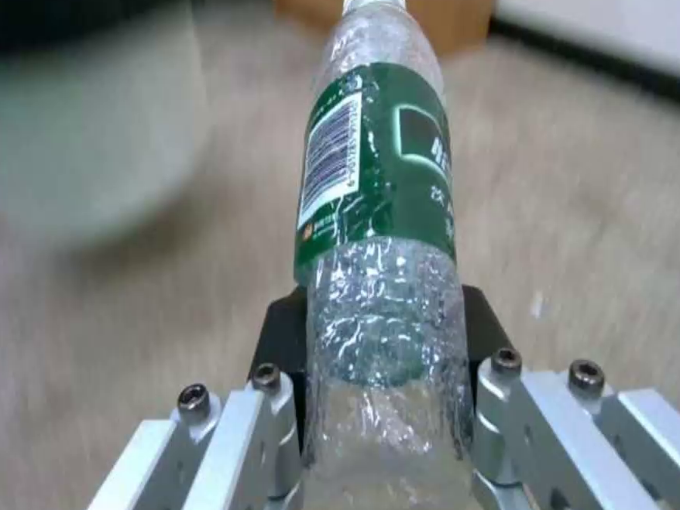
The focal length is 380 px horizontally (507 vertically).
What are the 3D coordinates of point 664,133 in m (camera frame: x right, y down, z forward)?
(0.471, -0.132, 0.543)

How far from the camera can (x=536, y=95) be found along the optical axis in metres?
0.612

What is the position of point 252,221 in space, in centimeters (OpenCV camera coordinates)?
(-9.6, -2.7, 41.5)

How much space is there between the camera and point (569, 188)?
18.08 inches

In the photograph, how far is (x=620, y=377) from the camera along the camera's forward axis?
0.302 metres

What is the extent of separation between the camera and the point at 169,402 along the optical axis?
28.7cm

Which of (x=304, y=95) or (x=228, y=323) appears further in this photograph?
(x=304, y=95)

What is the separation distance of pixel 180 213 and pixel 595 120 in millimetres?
590

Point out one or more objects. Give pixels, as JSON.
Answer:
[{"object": "bottle", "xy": [381, 209]}]

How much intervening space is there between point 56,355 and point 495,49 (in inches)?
30.31

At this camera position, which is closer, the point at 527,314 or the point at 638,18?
the point at 527,314

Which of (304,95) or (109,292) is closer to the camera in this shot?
(109,292)

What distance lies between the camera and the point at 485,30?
0.799 meters

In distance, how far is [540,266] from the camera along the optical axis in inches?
14.83

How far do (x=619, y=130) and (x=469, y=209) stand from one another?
302 millimetres

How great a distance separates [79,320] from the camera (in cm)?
33.2

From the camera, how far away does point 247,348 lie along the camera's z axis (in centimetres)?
31.7

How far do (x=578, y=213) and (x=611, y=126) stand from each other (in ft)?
0.692
